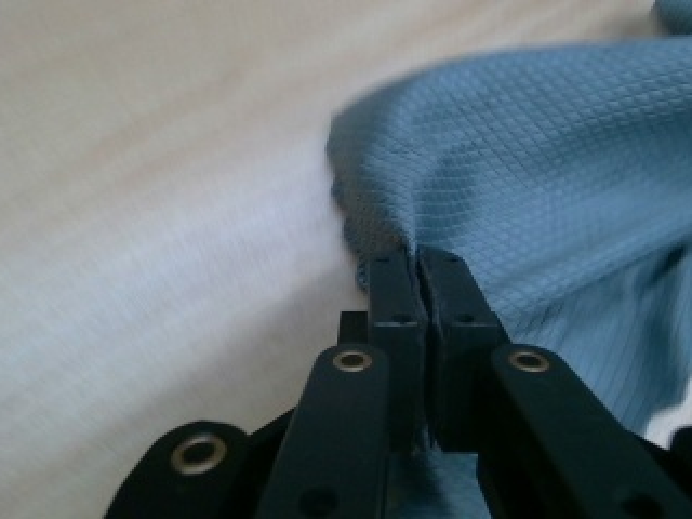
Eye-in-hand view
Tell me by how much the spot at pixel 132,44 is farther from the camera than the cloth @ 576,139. 27 millimetres.
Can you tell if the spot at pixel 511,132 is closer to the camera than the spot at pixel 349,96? Yep.
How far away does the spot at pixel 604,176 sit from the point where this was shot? 132 millimetres.
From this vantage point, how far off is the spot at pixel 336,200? 136 millimetres.
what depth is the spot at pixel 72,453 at 108 millimetres.
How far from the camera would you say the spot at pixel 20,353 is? 115 millimetres.
